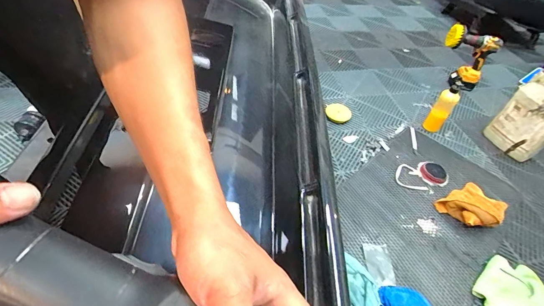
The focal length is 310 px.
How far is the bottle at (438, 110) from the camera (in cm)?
131.5
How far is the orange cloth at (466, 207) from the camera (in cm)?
93.7
